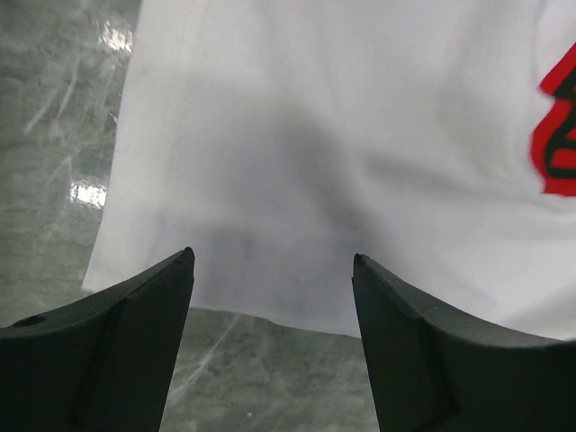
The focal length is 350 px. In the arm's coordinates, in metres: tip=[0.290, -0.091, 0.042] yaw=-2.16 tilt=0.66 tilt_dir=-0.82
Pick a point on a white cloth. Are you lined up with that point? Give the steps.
White cloth: pixel (299, 135)
Where the gripper would land if lowered straight down: (263, 235)
Gap right in the picture ≈ 0.017 m
Gap up in the picture ≈ 0.051 m
Picture right, in the arm's axes = (cos(yaw), sin(yaw)) = (cos(-2.16), sin(-2.16)) = (-0.556, -0.831)
Picture up, in the arm's axes = (-sin(yaw), cos(yaw)) = (0.831, -0.556)
Move = gap right × picture right + gap up × picture up = 0.017 × (-0.556, -0.831) + 0.051 × (0.831, -0.556) = (0.033, -0.042) m
Goal = tip + move = (0.290, -0.091) + (0.033, -0.042) = (0.323, -0.133) m
Distance to move = √(0.033² + (-0.042)²) = 0.053 m
Lined up (within 0.02 m)? 0.053 ≥ 0.02, so no
